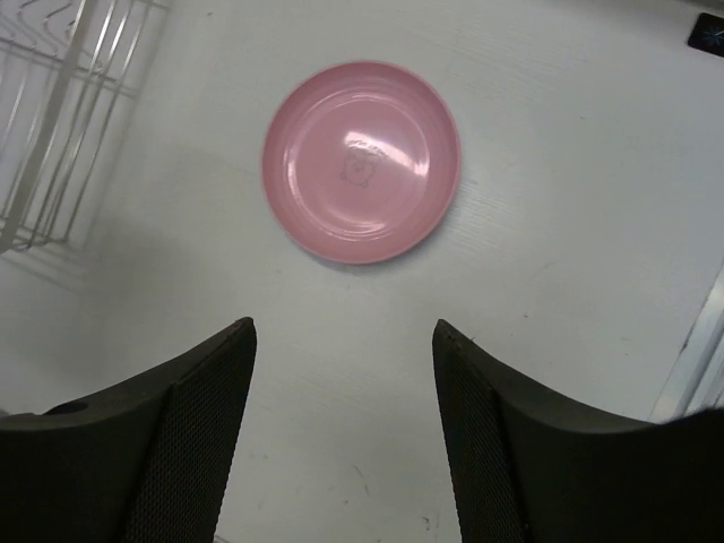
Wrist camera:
Prompt: Of the two sideways gaps around the dish rack seen at (74, 55), is the gap to the left border the smaller one?
Response: yes

Prompt: Splitting the image down the middle, would the right piece hold less or more of the dish rack seen at (74, 55) than the left piece?
Response: less

